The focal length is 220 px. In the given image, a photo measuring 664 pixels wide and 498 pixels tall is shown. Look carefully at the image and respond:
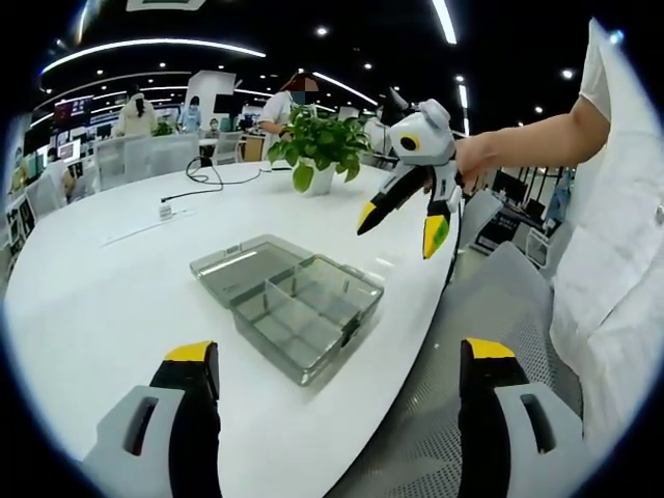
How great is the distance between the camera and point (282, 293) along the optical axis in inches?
9.40

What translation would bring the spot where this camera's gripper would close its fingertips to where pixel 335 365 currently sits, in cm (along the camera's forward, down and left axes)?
(10.6, 7.4, 0.5)

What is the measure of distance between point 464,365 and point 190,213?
618mm

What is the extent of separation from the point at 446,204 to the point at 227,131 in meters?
4.106

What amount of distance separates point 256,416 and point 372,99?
246.14 inches

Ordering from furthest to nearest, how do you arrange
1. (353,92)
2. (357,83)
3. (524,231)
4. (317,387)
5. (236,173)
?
1. (353,92)
2. (357,83)
3. (524,231)
4. (236,173)
5. (317,387)

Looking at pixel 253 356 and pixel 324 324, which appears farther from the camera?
pixel 324 324

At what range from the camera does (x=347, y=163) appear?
704 millimetres

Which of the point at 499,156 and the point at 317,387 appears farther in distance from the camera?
the point at 499,156

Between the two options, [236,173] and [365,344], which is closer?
[365,344]

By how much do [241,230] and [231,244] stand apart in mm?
60

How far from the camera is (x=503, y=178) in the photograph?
2482 millimetres

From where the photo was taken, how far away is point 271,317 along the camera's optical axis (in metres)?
0.261

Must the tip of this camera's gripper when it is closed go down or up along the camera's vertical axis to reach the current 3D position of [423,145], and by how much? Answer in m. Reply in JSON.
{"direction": "up", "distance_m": 0.185}

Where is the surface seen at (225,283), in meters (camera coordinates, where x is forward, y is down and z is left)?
(0.262, 0.048, 0.149)

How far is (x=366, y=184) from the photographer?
111.5 centimetres

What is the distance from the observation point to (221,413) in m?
0.139

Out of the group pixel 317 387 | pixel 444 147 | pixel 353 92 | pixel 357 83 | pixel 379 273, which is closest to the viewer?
pixel 317 387

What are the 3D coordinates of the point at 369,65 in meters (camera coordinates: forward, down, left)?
(3.480, -3.940, -0.707)

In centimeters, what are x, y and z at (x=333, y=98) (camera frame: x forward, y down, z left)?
(490.1, -403.9, 9.8)

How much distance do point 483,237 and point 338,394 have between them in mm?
3118

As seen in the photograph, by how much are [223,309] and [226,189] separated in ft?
1.877

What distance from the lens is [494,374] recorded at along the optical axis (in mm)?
62

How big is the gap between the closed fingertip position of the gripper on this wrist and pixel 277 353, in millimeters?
93

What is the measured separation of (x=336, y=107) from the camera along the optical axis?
510.2cm

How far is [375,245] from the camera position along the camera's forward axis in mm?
503

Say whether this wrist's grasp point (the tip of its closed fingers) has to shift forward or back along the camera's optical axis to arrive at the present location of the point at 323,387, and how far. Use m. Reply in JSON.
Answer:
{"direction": "forward", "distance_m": 0.079}
